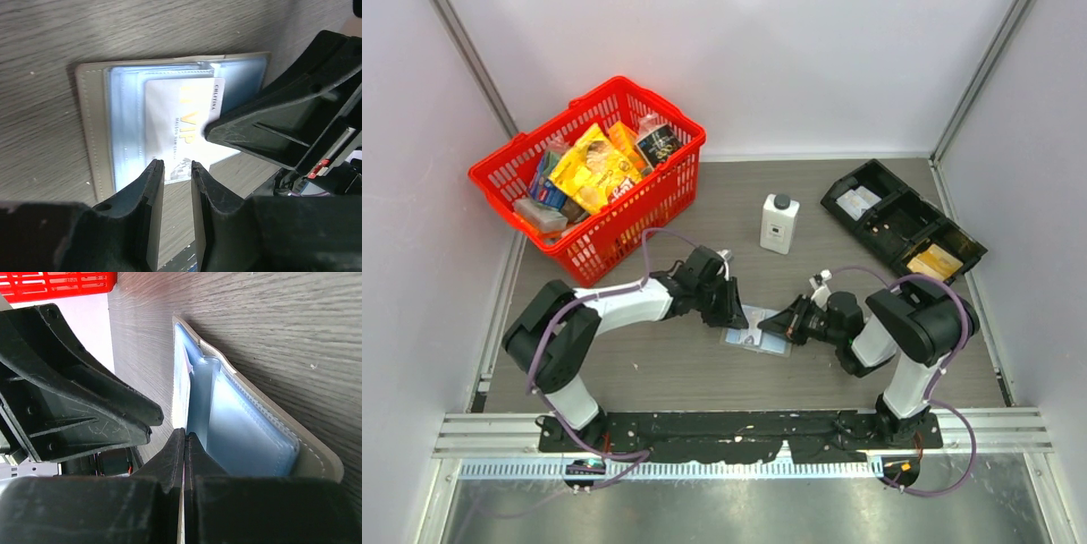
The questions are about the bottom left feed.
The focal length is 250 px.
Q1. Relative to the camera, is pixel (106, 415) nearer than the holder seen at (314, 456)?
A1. No

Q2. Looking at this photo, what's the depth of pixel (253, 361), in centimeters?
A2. Approximately 11.3 cm

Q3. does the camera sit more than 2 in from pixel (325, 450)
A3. Yes

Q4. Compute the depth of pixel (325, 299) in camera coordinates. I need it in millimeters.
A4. Approximately 75 mm

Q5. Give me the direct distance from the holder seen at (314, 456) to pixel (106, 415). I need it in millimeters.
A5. Approximately 126 mm

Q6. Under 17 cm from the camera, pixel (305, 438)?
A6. Yes

